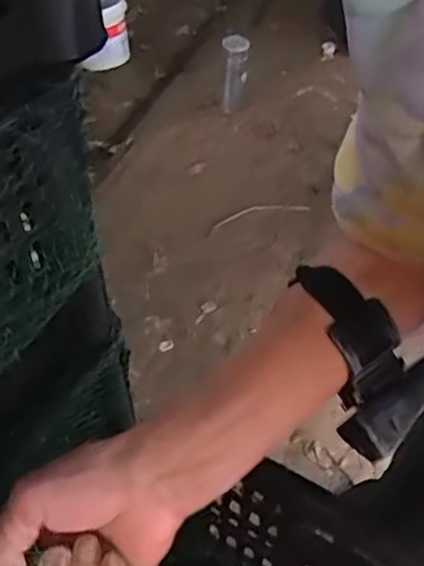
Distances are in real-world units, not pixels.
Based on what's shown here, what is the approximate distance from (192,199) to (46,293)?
117.7cm

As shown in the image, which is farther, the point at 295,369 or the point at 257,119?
the point at 257,119

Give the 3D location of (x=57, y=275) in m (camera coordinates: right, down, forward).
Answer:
(-0.092, -0.004, 0.395)

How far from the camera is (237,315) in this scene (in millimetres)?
1340

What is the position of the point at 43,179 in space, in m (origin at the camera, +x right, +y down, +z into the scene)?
(-0.088, -0.054, 0.344)

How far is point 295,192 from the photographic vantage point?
1636 mm

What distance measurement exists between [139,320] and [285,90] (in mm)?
930

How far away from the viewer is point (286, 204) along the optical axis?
159.9 centimetres

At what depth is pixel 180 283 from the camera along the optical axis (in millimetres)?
1362

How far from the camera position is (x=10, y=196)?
331mm

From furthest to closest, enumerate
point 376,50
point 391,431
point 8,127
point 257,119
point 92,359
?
point 257,119
point 92,359
point 391,431
point 8,127
point 376,50

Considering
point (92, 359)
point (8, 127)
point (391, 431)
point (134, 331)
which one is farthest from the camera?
point (134, 331)

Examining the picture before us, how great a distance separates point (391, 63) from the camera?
0.844 feet

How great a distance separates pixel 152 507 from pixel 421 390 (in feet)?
0.557

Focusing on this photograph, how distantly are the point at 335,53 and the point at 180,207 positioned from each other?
0.801 metres

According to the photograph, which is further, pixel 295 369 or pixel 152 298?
pixel 152 298

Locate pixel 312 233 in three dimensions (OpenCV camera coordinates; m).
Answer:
(0.230, -0.114, 1.491)

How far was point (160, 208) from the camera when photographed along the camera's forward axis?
1498 mm

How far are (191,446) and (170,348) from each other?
36.78 inches

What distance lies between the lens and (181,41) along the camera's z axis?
2412mm

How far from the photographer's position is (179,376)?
1237 millimetres

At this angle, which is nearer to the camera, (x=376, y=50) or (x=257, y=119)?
(x=376, y=50)

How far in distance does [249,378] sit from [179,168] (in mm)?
1299
